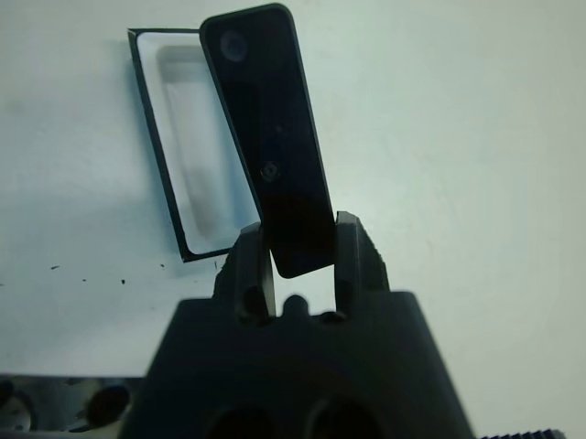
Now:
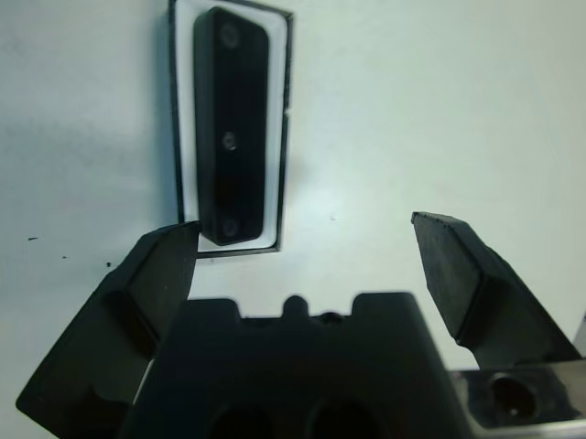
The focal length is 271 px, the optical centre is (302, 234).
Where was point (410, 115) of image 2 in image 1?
[377, 98]
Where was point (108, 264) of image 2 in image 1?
[123, 281]
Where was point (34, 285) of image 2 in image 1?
[61, 309]
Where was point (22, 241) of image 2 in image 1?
[46, 270]
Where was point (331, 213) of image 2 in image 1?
hidden
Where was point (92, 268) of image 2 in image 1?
[108, 286]
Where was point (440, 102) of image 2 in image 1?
[405, 80]
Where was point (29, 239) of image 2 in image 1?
[52, 268]
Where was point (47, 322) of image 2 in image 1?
[76, 342]
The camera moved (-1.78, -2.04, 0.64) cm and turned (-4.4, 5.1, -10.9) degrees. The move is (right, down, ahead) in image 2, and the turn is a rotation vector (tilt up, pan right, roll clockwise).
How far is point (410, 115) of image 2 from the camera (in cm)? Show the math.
Match in image 1: (377, 98)
Lens distortion: small
With the camera's turn undone = (377, 98) rotated by (4.4, -5.1, 10.9) degrees = (381, 90)
Parallax in x = 381 - 410 = -29 px
Pixels from centre = 381 - 302 = 79 px
Depth = (focal length * move right - pixels from centre * move ahead) / parallax = (271 * (-1.78) - 79 * 0.64) / (-29) = (-482.38 - 50.56) / (-29) = -532.94 / (-29) = 18.4 cm
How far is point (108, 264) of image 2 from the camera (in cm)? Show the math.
Match in image 1: (123, 281)
Lens distortion: small
With the camera's turn undone = (123, 281) rotated by (4.4, -5.1, 10.9) degrees = (83, 223)
Parallax in y = 223 - 264 = -41 px
Pixels from centre = 223 - 234 = -11 px
Depth = (focal length * move down - pixels from centre * move ahead) / parallax = (271 * (-2.04) - (-11) * 0.64) / (-41) = (-552.84 - (-7.04)) / (-41) = -545.8 / (-41) = 13.3 cm
